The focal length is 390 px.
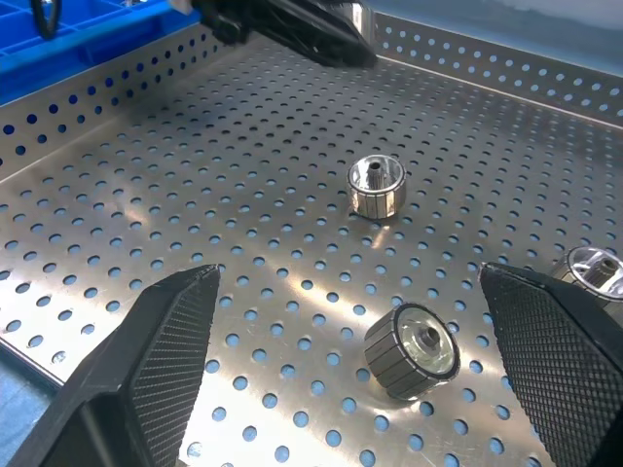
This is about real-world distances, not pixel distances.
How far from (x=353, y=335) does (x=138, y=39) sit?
0.943 ft

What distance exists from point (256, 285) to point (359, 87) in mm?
264

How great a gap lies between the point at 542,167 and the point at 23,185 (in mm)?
398

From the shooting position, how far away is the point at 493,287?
0.323 feet

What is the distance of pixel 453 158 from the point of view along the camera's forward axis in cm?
32.4

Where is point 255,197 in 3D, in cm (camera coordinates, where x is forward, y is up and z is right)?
(26.7, 2.2, -3.4)

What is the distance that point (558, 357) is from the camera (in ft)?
0.236

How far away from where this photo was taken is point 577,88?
0.386 meters

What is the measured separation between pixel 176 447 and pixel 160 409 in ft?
0.042

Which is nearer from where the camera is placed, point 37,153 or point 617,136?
point 37,153

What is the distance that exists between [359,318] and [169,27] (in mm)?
297

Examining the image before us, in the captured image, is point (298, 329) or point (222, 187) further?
point (222, 187)

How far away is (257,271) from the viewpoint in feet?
0.739

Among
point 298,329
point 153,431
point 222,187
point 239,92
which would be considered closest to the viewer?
point 153,431

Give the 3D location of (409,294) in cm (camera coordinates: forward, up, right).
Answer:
(22.5, -3.9, 6.2)

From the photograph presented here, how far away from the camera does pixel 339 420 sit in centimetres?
17.5

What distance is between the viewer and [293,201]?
26.6 centimetres

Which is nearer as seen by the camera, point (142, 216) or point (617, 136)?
point (142, 216)

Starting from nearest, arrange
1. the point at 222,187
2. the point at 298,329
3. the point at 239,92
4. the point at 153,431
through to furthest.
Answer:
1. the point at 153,431
2. the point at 298,329
3. the point at 222,187
4. the point at 239,92

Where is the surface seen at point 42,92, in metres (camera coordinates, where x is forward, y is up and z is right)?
(0.256, 0.090, -0.175)

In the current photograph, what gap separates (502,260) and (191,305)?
9.17 inches

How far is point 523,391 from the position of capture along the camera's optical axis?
0.275 feet

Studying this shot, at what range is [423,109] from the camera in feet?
1.230
